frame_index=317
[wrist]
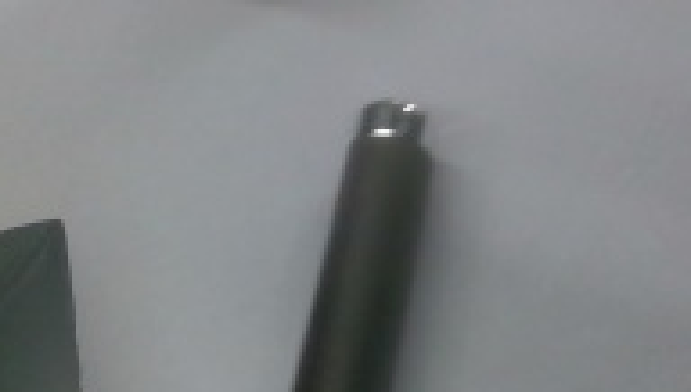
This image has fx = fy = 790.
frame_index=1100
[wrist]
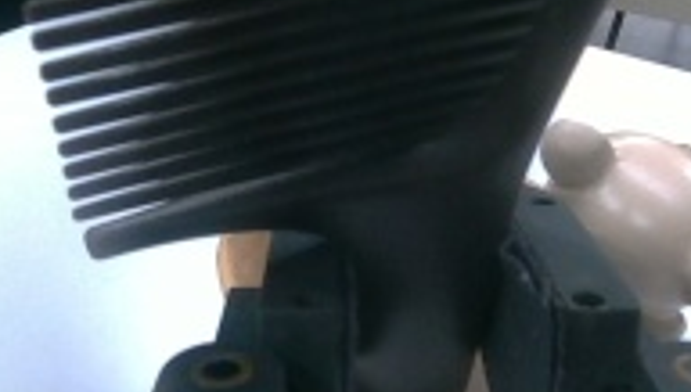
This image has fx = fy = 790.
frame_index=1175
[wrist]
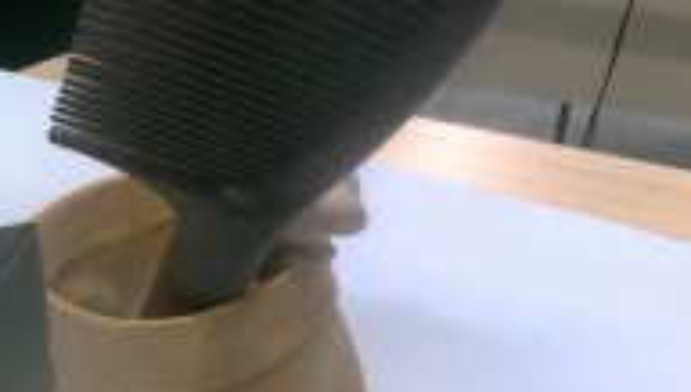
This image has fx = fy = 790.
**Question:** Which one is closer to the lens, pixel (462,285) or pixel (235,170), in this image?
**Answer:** Pixel (235,170)

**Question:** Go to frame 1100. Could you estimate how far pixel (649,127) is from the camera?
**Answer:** Around 34.1 cm

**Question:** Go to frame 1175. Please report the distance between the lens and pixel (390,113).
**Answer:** Around 11.6 cm

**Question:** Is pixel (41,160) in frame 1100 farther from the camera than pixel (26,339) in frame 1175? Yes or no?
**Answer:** Yes

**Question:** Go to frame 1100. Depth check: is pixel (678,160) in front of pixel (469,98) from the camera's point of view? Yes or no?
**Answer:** No

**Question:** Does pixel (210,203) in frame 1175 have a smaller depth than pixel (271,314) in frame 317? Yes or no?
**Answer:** Yes

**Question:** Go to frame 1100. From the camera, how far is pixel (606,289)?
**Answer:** Around 7.6 cm

